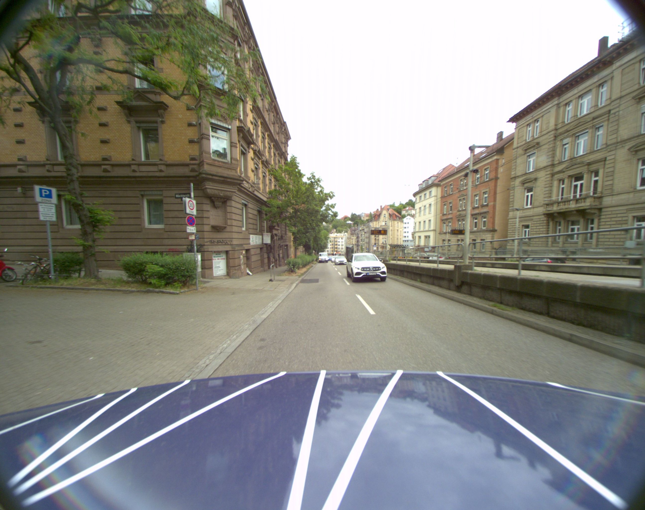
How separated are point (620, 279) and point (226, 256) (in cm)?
1916

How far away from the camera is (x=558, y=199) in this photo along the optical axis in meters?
22.8

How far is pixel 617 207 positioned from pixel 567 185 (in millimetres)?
4850

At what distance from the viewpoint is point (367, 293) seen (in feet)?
32.0

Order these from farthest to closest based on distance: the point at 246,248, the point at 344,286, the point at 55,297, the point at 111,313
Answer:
the point at 246,248, the point at 344,286, the point at 55,297, the point at 111,313

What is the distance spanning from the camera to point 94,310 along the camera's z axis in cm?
619

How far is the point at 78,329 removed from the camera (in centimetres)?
481

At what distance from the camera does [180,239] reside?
1216 centimetres

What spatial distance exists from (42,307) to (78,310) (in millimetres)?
1080

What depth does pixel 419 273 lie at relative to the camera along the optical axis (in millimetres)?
10525

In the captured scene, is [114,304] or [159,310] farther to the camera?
[114,304]

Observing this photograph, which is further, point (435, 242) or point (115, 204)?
point (435, 242)

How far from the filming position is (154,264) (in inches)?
332

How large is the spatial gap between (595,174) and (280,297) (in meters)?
31.5

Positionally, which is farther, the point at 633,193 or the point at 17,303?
the point at 633,193

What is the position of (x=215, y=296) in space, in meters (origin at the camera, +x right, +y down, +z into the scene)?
(-4.18, 1.49, 8.75)

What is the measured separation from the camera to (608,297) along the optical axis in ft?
11.6

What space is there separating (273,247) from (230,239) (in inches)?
345

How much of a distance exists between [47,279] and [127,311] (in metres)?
5.59

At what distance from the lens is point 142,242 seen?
1219 cm

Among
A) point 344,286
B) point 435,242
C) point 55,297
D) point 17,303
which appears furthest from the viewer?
point 435,242

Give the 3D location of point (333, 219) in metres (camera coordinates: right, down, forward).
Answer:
(0.80, -3.11, 18.33)

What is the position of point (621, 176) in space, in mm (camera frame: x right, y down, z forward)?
(23300, -6344, 17710)
